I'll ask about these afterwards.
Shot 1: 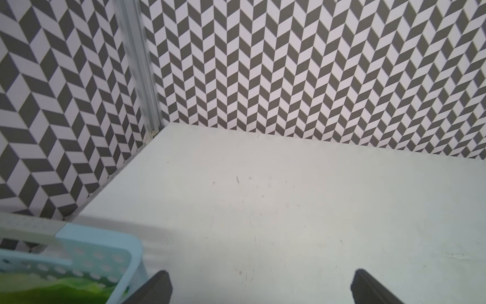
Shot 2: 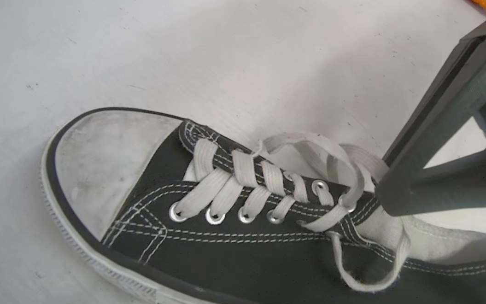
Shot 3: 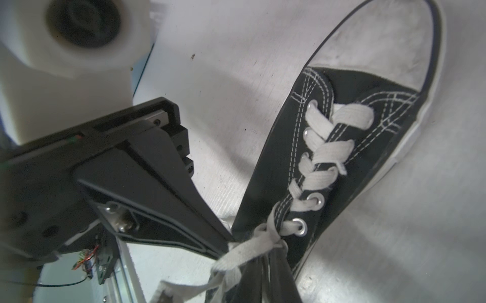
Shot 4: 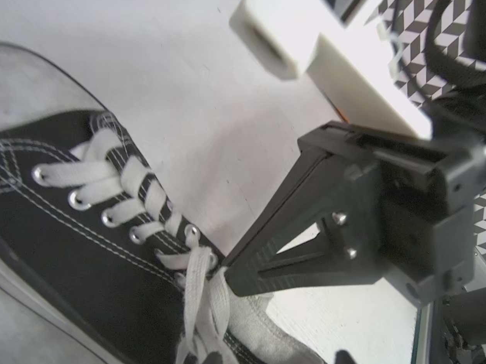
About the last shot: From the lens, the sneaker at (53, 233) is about 126 mm away.
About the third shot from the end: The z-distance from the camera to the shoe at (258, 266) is 170 mm.
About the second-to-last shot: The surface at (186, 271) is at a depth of 202 mm.
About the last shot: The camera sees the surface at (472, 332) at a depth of 281 mm.
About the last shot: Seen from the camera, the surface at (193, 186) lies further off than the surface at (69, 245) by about 87 mm.
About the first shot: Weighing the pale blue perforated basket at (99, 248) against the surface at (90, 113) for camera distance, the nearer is the pale blue perforated basket at (99, 248).
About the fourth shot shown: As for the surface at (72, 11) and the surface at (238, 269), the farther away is the surface at (72, 11).
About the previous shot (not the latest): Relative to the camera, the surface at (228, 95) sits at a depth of 210 mm.
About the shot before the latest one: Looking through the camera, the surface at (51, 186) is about 78 mm away.
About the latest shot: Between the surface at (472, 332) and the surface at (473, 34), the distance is 328 mm.
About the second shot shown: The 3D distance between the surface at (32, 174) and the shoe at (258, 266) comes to 141 mm.
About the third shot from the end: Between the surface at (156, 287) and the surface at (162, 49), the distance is 172 mm.
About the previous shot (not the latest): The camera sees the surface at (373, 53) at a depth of 93 mm.
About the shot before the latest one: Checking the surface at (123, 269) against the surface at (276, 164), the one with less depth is the surface at (276, 164).
